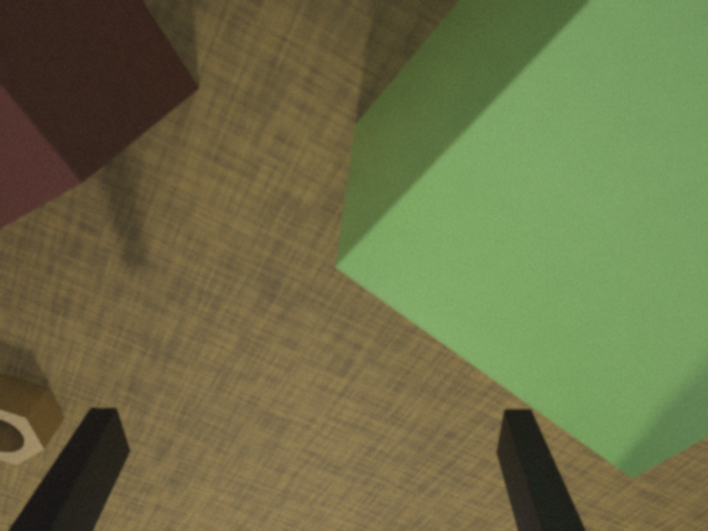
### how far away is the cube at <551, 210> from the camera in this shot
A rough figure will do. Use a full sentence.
The scene depth at the cube at <551, 210> is 5 cm.

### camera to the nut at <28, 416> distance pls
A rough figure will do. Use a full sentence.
From the viewpoint of this photo, the nut at <28, 416> is 13 cm away.

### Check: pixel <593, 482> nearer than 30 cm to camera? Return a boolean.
True

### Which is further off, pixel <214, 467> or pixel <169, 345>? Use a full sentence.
Seen from the camera, of pixel <214, 467> and pixel <169, 345> the further one is pixel <214, 467>.

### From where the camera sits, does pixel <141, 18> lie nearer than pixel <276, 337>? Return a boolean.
True

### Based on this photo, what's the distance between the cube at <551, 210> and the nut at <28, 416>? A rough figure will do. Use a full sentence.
Taking depth into account, the cube at <551, 210> and the nut at <28, 416> are 13 cm apart.

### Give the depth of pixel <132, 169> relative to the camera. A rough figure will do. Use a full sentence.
Along the camera's viewing axis, pixel <132, 169> is 10 cm out.

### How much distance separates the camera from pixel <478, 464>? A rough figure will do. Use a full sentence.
In this image, the depth of pixel <478, 464> is roughly 14 cm.

